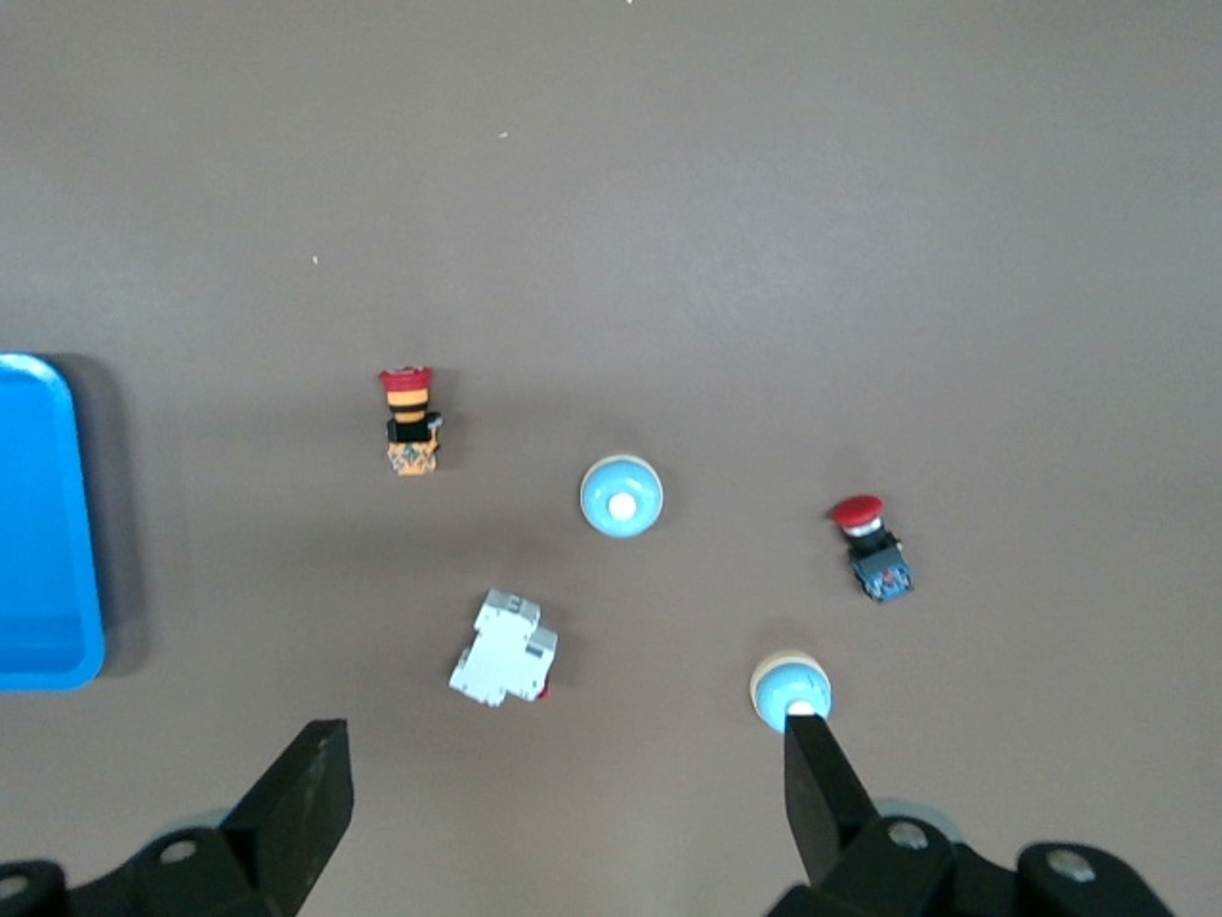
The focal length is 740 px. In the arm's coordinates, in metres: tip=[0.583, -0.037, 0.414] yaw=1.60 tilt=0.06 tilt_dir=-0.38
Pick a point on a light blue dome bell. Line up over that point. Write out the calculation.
Light blue dome bell: at (621, 488)
Going straight down, the gripper lands at: (607, 449)
Offset right in the picture ≈ 0.011 m
Offset up in the picture ≈ -0.024 m
Picture right, in the arm's axes = (cos(yaw), sin(yaw)) = (cos(1.60), sin(1.60)) = (-0.029, 1.000)
Picture up, in the arm's axes = (-sin(yaw), cos(yaw)) = (-1.000, -0.029)
Move = offset right × picture right + offset up × picture up = 0.011 × (-0.029, 1.000) + (-0.024) × (-1.000, -0.029) = (0.024, 0.012) m
Target = tip + move = (0.583, -0.037) + (0.024, 0.012) = (0.607, -0.025) m
Distance to move = √(0.024² + 0.012²) = 0.027 m
Lined up already (within 0.02 m)? 0.027 ≥ 0.02, so no
